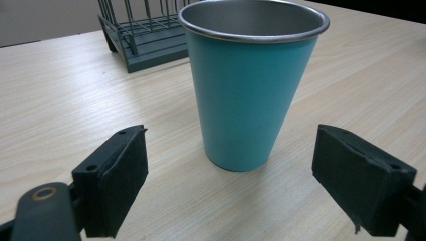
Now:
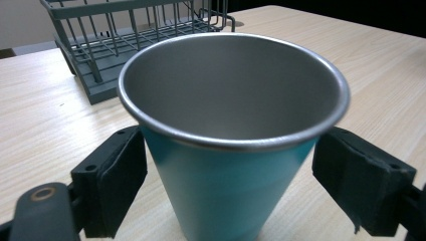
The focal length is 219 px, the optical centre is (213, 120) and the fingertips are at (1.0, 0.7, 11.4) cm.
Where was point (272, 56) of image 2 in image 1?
[282, 15]
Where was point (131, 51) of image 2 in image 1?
[161, 29]
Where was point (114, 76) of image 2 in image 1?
[146, 51]
